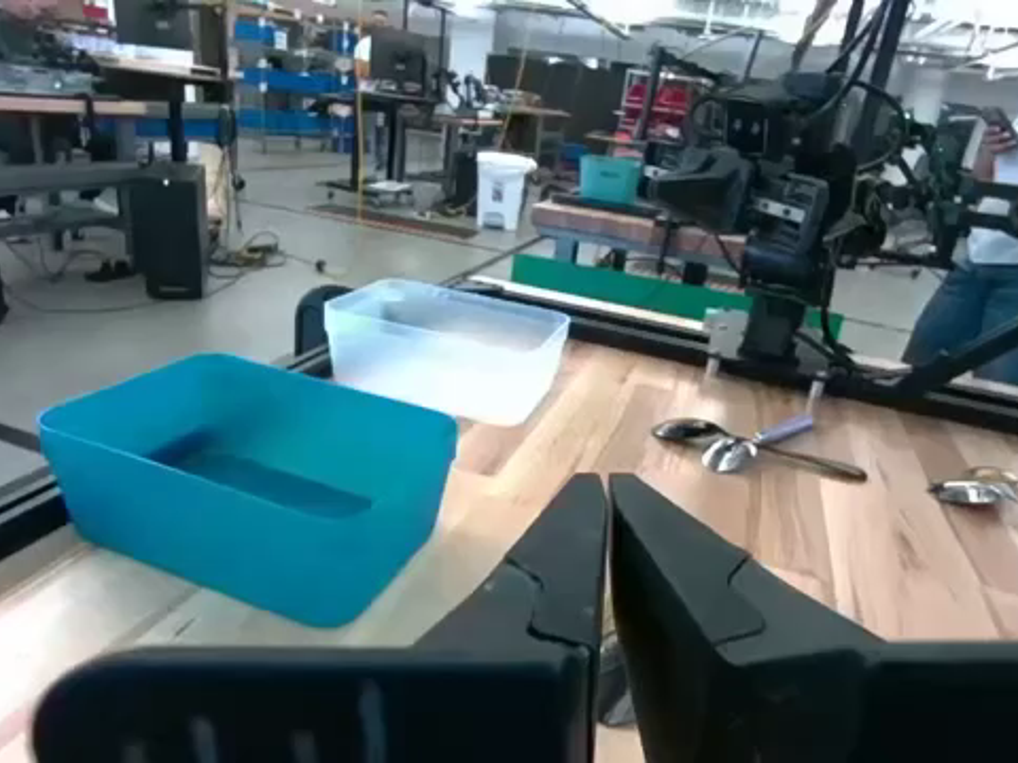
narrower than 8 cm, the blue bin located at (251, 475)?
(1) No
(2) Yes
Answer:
1
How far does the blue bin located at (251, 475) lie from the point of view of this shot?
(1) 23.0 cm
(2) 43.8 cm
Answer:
2
